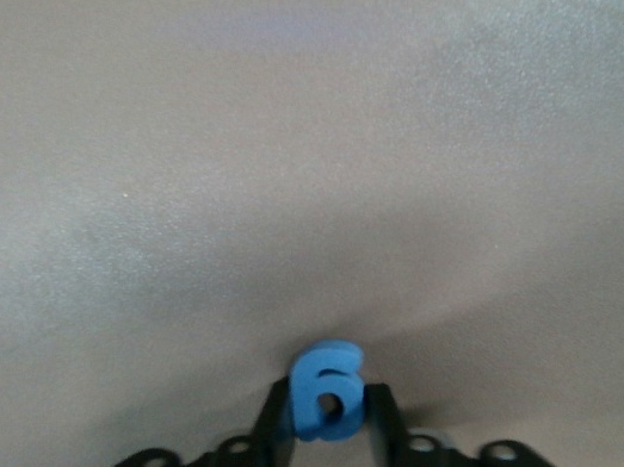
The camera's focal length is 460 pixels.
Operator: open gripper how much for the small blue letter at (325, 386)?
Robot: 2.4 cm
